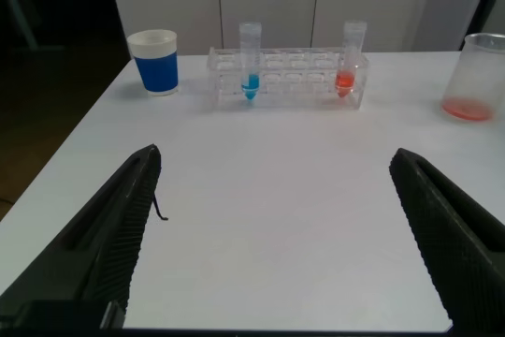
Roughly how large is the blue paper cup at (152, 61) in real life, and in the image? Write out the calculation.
Real size ≈ 10.7 cm
Endpoints: (151, 30), (154, 94)
Size in pixels = √((154 − 151)² + (94 − 30)²) = 64 px
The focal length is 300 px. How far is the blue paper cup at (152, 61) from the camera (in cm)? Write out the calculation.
Depth = focal length × real size ÷ size in pixels = 300 × 10.7 ÷ 64 = 50.2 cm
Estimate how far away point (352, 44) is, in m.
0.42
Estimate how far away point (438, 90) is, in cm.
51.7
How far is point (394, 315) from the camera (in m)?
0.24
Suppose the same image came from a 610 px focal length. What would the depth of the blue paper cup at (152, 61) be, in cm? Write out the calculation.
Depth = focal length × real size ÷ size in pixels = 610 × 10.7 ÷ 64 = 102.0 cm
